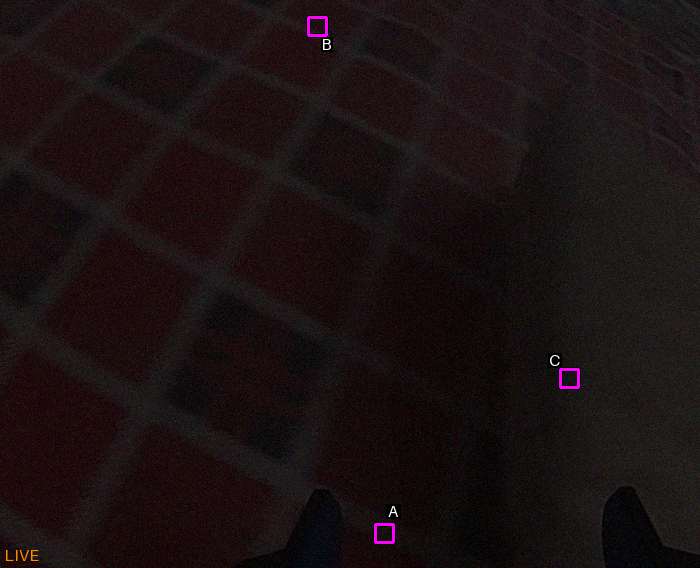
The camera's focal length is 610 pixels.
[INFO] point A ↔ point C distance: 6.8 cm
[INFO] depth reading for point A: 15.6 cm
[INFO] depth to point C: 16.0 cm
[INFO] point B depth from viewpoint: 28.9 cm
